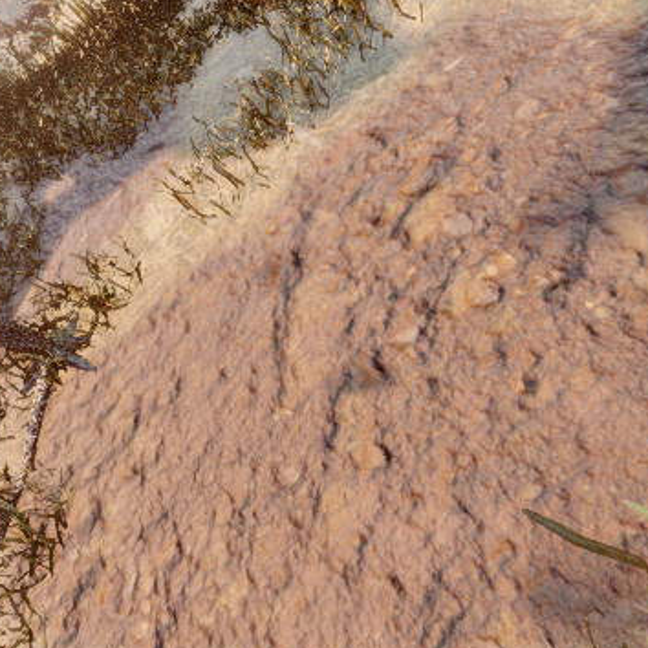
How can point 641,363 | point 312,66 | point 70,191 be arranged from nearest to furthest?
1. point 641,363
2. point 312,66
3. point 70,191

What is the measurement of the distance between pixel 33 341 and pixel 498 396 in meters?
4.23

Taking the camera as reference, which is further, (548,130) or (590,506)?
(548,130)

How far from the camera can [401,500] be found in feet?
10.4

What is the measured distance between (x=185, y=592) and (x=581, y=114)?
3882mm

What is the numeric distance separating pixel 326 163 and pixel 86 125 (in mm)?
4652

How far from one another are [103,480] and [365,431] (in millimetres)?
2258

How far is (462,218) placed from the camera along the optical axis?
388cm

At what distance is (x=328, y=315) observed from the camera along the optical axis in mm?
4100

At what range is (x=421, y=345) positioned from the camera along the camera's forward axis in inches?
141

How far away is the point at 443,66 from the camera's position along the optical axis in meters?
4.74

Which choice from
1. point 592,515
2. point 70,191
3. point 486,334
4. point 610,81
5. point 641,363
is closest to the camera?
point 592,515

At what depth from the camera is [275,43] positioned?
657cm

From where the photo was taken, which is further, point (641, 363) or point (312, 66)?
point (312, 66)

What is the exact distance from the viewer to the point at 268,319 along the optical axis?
4.41 m

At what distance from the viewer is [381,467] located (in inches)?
131

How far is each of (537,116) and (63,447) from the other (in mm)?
4512

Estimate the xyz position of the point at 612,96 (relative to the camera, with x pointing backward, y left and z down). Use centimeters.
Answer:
(-372, -179, -143)

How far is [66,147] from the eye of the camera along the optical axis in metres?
7.92

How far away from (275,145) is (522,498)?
3.93 metres

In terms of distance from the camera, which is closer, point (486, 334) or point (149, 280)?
point (486, 334)

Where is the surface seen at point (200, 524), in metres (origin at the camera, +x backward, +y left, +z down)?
(-3.81, 0.81, 1.29)

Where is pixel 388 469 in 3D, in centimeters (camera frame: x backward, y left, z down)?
(-331, -35, 80)
